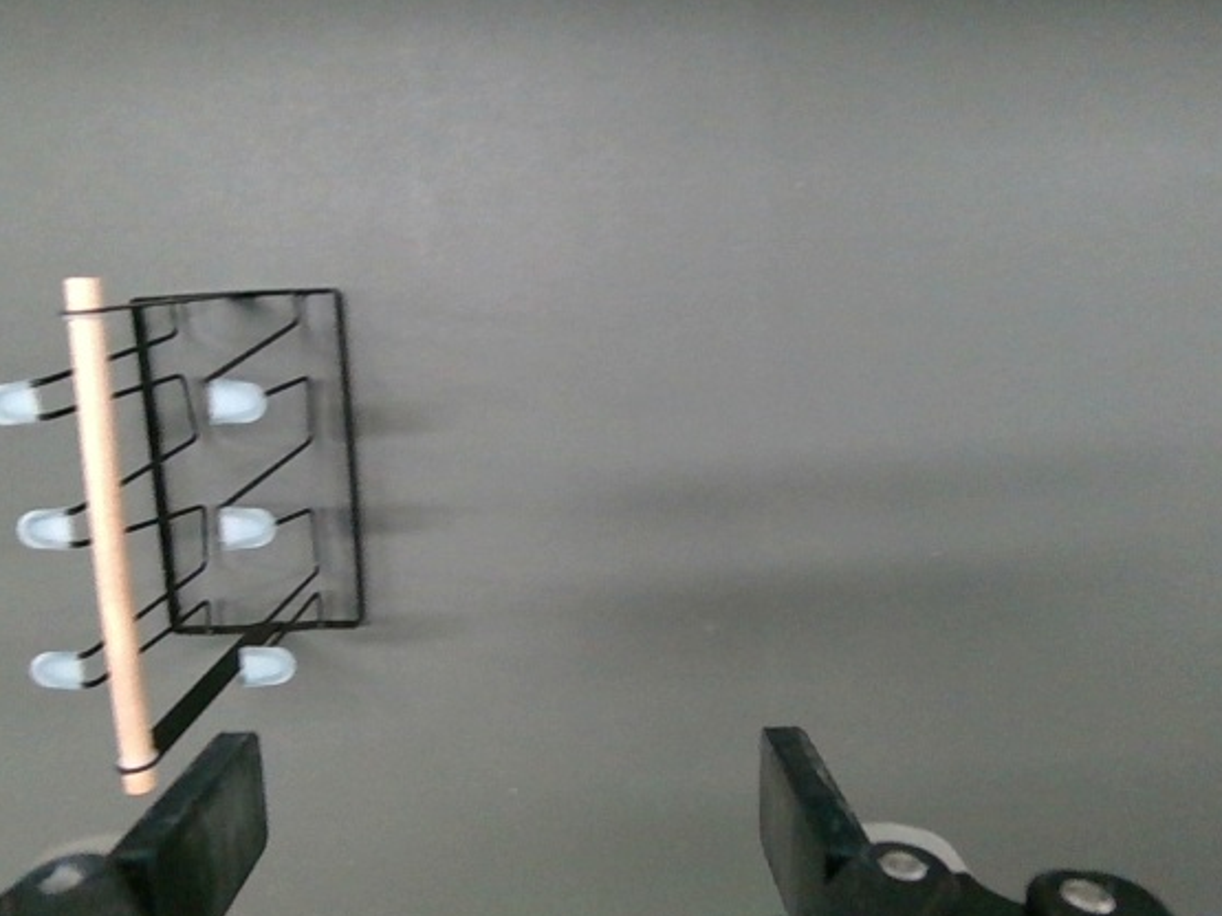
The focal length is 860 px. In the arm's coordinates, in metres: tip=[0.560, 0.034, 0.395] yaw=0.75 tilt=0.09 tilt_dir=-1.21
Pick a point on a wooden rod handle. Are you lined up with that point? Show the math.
Wooden rod handle: pixel (137, 760)
Spot straight below the gripper: (574, 453)
Gap right in the picture ≈ -0.213 m
Gap up in the picture ≈ -0.125 m
Picture right, in the arm's axes = (cos(yaw), sin(yaw)) = (cos(0.75), sin(0.75)) = (0.732, 0.682)
Picture up, in the arm's axes = (-sin(yaw), cos(yaw)) = (-0.682, 0.732)
Move = gap right * picture right + gap up * picture up = -0.213 * (0.732, 0.682) + (-0.125) * (-0.682, 0.732) = (-0.071, -0.237) m
New position = tip + move = (0.560, 0.034) + (-0.071, -0.237) = (0.489, -0.203) m
Length of the move = sqrt((-0.071)^2 + (-0.237)^2) = 0.247 m
Lined up (within 0.02 m)? 0.247 >= 0.02, so no
